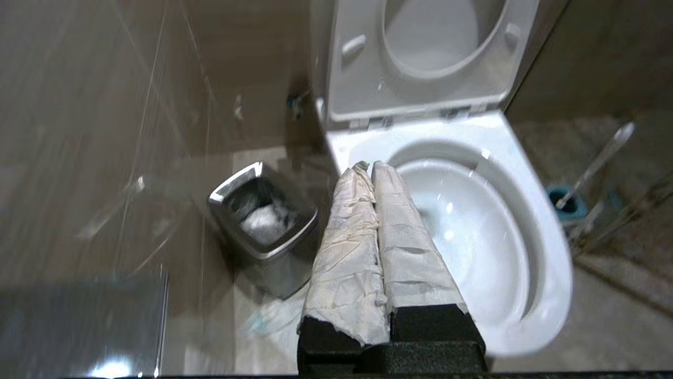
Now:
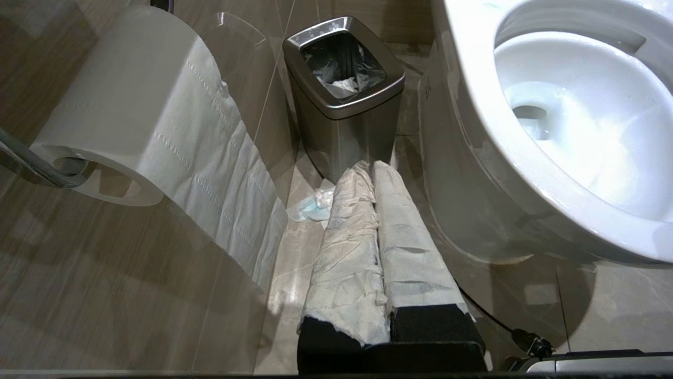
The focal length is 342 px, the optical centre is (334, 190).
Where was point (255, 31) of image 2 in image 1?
[185, 212]
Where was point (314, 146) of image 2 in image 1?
[250, 271]
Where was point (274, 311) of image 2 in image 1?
out of view
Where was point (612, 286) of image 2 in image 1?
hidden
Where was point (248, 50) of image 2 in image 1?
[183, 232]
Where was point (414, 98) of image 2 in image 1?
[326, 196]
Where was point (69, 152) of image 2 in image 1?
out of view
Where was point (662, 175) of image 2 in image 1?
[510, 263]
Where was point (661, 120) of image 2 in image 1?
[501, 219]
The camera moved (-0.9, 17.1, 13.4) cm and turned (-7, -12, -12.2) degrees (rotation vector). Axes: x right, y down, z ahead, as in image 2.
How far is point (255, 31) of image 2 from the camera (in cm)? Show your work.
In image 1: (185, 212)
Lens distortion: small
With the camera's turn undone = (185, 212) rotated by (7, 12, 12.2) degrees = (266, 147)
Shift in y = 147 − 31 = 116 px
Pixels from centre = 147 − 190 = -43 px
Depth = (focal length × move down − pixels from centre × move ahead) / shift = (342 × 17.1 − (-43) × 13.4) / 116 = (5848.2 − (-576.2)) / 116 = 6424.4 / 116 = 55.4 cm
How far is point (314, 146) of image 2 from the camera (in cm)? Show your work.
In image 1: (250, 271)
Lens distortion: small
With the camera's turn undone = (250, 271) rotated by (7, 12, 12.2) degrees = (314, 215)
Shift in y = 215 − 146 = 69 px
Pixels from centre = 215 − 190 = 25 px
Depth = (focal length × move down − pixels from centre × move ahead) / shift = (342 × 17.1 − 25 × 13.4) / 69 = (5848.2 − 335) / 69 = 5513.2 / 69 = 79.9 cm
